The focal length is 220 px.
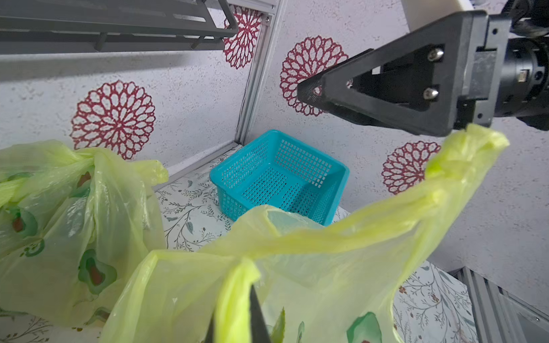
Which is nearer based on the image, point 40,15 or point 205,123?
point 40,15

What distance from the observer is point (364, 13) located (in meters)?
0.55

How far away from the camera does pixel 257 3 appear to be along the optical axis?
1.760ft

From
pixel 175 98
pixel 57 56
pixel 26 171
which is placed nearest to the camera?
pixel 26 171

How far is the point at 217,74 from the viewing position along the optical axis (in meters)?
0.56

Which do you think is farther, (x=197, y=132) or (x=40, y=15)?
(x=197, y=132)

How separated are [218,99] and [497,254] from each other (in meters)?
0.80

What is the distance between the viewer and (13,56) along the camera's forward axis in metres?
0.22

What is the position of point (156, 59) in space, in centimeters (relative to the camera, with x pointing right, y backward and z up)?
(-22.3, -38.9, 20.0)

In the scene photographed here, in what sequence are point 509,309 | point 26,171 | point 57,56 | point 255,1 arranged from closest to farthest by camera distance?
point 26,171, point 57,56, point 255,1, point 509,309

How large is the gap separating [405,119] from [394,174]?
1.940 feet

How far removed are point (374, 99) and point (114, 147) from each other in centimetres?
44.2

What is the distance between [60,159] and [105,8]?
16.2 cm

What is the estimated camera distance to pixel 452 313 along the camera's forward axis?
54.9 cm

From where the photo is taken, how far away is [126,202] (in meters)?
0.20

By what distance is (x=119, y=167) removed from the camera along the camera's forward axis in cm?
22.0

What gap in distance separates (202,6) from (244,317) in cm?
45.4

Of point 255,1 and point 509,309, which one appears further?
point 509,309

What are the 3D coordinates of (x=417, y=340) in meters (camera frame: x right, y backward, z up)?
(0.256, -0.469, -0.290)

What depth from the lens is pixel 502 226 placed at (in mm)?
624

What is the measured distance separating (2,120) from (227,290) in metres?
0.37

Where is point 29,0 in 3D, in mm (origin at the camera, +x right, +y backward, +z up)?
(-213, -161, 141)

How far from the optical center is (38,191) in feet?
0.58
